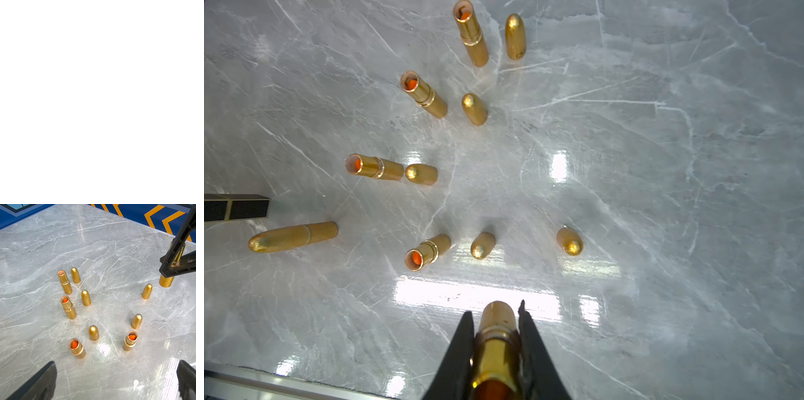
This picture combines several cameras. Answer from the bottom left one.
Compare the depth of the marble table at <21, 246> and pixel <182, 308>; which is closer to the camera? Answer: pixel <182, 308>
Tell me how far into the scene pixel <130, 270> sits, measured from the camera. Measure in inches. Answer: 13.4 inches
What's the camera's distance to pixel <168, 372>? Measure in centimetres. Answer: 20.8 centimetres
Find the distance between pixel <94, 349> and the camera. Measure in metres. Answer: 0.242 metres
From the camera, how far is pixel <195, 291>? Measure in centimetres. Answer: 28.8 centimetres
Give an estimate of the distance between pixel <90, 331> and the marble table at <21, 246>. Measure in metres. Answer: 0.362 metres
